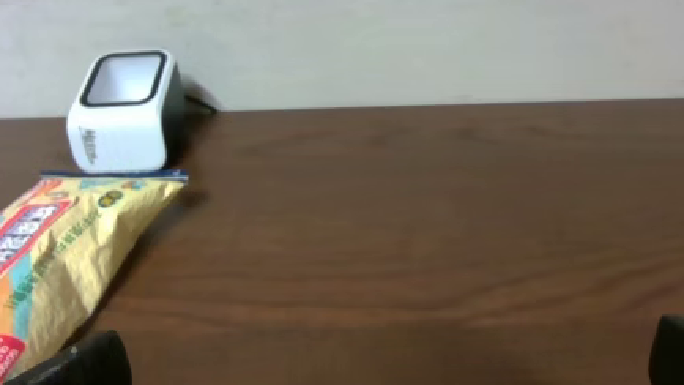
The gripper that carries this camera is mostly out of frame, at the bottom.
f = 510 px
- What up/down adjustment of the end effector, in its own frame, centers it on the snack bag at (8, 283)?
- 4.1 inches down
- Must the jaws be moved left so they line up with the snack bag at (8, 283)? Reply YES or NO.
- YES
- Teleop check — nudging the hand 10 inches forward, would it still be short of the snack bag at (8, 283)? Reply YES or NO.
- NO
